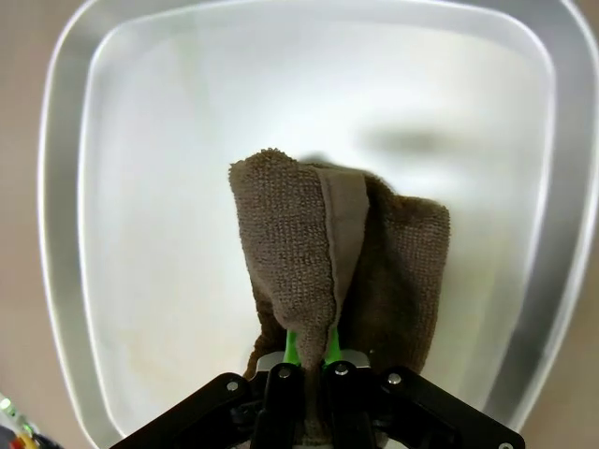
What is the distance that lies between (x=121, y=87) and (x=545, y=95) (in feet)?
0.73

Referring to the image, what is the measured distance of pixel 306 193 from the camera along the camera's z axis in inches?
4.32

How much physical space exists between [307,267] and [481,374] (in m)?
0.11

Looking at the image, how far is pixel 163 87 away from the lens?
0.17 meters

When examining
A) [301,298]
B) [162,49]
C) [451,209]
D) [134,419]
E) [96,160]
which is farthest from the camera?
[134,419]

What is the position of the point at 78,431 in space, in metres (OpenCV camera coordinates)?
(-0.243, 0.219, 0.271)

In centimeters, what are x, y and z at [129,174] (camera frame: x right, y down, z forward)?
(-9.8, -3.3, 17.9)

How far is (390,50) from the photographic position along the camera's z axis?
13.3 cm

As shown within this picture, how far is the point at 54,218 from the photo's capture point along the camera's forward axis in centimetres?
18.3

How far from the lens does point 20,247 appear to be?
0.23 m

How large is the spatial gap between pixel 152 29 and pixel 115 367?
22.9cm

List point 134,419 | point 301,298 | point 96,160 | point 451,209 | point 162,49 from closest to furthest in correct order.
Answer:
point 301,298 → point 451,209 → point 162,49 → point 96,160 → point 134,419

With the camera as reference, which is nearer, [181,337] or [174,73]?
[174,73]

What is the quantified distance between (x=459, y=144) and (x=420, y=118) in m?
0.02

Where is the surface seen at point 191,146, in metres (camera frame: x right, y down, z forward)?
(-0.056, -0.044, 0.166)

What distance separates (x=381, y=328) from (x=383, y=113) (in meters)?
0.09

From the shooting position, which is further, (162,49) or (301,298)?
(162,49)

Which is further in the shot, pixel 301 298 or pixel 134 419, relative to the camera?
pixel 134 419

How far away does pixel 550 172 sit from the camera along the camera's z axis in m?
0.12

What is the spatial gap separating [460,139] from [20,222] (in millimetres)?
330

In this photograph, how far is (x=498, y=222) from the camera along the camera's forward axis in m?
0.13

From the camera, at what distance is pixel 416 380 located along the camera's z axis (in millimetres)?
90

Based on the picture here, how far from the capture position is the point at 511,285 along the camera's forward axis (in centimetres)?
13.5
